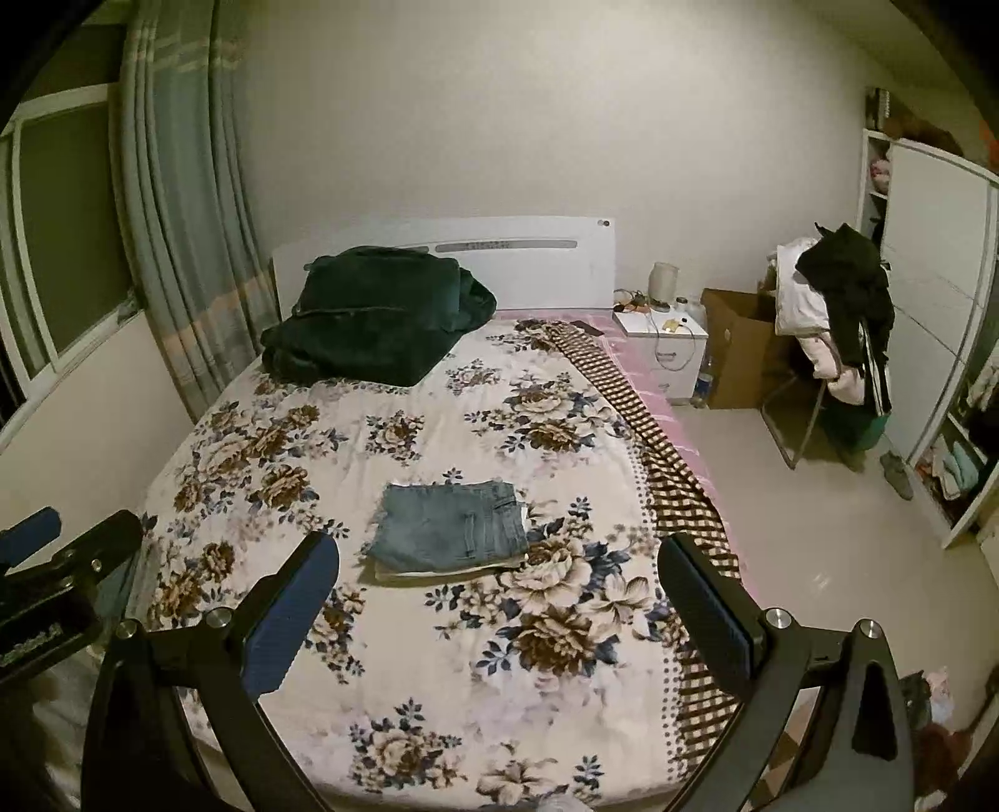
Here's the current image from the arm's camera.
- how far is it the cardboard box near (x=747, y=353) to the nightstand near (x=671, y=350)
- about 1.6 ft
- Tell me how long the denim shorts is, end to end.
- about 1.1 ft
- Report the depth value at the nightstand.
- about 6.1 ft
